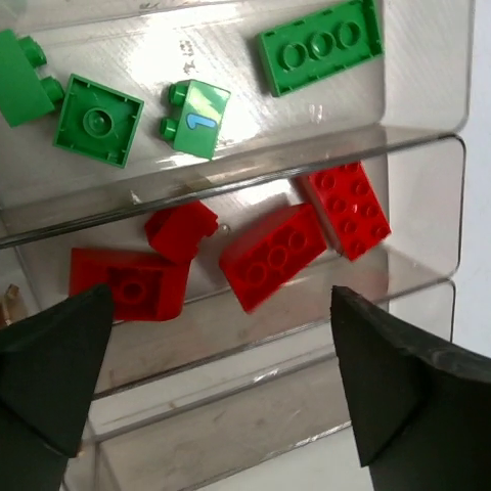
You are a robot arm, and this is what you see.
The side offset from the fingertips to the green brick at (325, 43) works out to 0.05 m to the right.
The range from the camera to the green brick at (325, 43) is 0.21 m.
